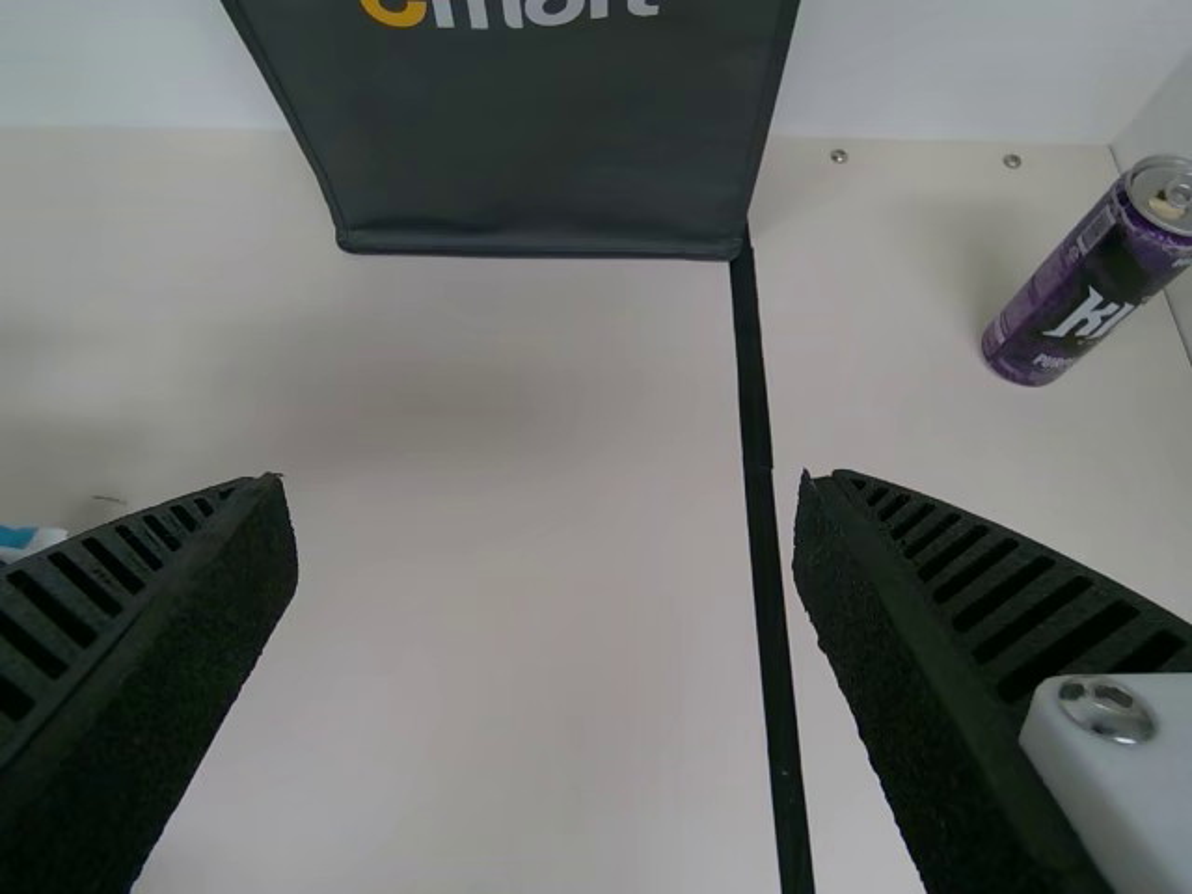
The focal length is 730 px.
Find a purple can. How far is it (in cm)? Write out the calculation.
Pixel: (1127, 250)
Opposite edges: (1067, 237), (1130, 311)
Size in pixels = √((1130 - 1067)² + (311 - 237)²) = 97 px
Real size ≈ 5.4 cm
Depth = focal length · real size / size in pixels = 730 · 5.4 / 97 = 40.6 cm
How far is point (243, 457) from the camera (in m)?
0.470
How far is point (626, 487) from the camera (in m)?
0.464
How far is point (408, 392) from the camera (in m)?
0.491
